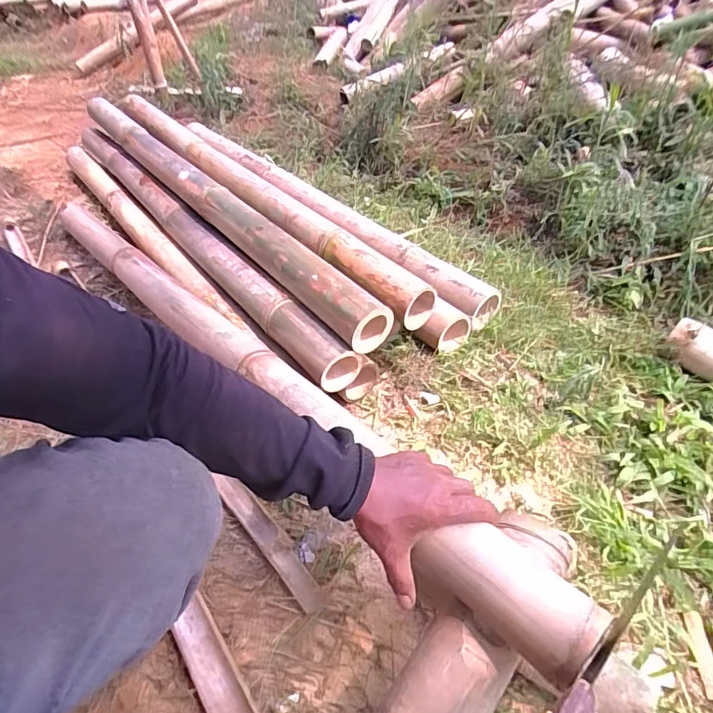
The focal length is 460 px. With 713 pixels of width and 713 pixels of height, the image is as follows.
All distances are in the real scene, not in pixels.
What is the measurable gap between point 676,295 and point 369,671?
989 millimetres

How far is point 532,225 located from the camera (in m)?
1.275

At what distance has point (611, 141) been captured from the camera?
127.3 cm

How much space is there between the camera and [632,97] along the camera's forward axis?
1.294 m

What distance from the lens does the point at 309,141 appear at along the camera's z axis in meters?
1.789

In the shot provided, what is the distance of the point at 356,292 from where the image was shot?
0.737 meters

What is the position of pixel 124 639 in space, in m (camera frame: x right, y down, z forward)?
(-0.154, 0.187, 0.302)

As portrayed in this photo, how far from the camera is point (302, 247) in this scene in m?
0.860

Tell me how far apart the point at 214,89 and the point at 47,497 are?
228.2 cm

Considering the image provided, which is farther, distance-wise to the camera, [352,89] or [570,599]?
[352,89]

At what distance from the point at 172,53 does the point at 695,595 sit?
290.1cm

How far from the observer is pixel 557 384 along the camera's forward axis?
0.856 meters

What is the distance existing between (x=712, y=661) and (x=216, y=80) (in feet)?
8.160

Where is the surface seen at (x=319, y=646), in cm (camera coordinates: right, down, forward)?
(-4.4, 34.2, 53.9)

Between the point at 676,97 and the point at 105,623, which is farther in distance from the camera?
the point at 676,97

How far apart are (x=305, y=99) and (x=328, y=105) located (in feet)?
0.424

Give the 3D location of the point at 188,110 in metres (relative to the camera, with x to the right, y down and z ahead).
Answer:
(-0.830, -1.212, 2.252)

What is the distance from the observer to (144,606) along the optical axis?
11.59 inches

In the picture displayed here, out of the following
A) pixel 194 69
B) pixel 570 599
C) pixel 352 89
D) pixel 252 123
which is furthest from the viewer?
pixel 194 69

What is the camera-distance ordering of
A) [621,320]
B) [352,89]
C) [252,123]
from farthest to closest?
[252,123], [352,89], [621,320]

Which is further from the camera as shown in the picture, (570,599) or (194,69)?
(194,69)

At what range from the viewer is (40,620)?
0.270m

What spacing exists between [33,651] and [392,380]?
674mm
